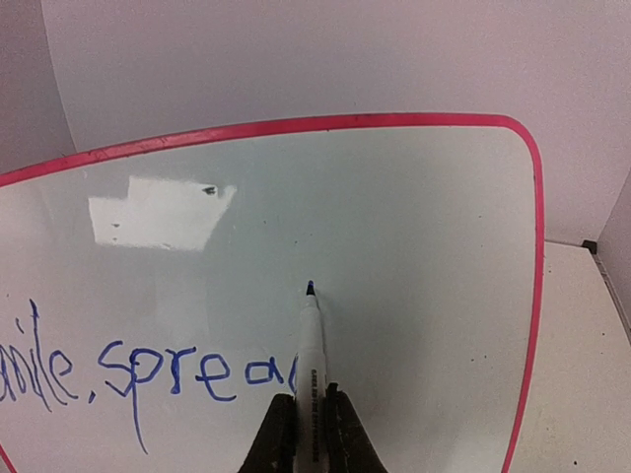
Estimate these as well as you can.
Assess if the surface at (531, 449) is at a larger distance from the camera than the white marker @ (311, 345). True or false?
true
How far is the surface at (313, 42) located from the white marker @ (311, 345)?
45.4 cm
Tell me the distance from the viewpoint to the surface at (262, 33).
44.4 cm
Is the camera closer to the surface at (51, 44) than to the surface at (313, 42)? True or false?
false
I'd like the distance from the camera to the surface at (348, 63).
44.0 cm
